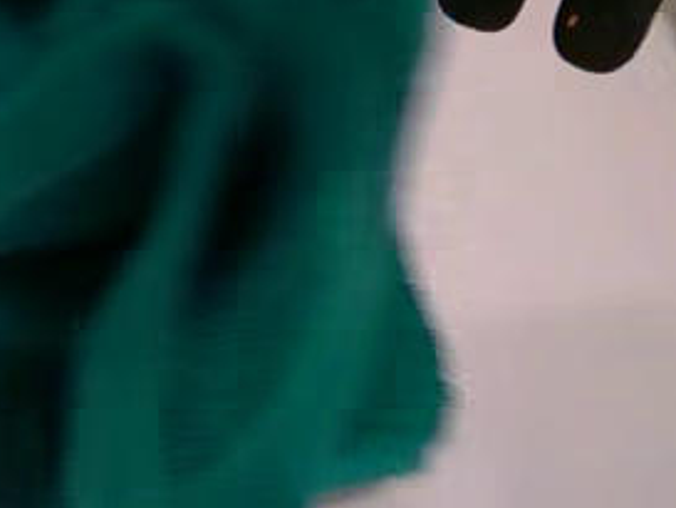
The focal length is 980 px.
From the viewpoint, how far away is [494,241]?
15.47 inches

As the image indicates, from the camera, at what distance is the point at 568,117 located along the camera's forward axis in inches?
19.23

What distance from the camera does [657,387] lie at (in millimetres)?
443

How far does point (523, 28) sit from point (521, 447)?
0.230 meters

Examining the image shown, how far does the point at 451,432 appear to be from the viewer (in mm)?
330

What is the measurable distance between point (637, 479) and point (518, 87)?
0.179 metres

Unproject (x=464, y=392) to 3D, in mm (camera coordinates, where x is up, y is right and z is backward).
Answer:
(-47, 42, -343)

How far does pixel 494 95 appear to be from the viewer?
44.1cm

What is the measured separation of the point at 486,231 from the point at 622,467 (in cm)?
10.5

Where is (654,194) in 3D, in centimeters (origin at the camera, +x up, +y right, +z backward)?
(3.2, 16.4, -52.8)

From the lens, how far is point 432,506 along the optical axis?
309mm

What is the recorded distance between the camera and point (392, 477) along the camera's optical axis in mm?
300

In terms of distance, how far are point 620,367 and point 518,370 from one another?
0.075 metres

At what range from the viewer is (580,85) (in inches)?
20.27
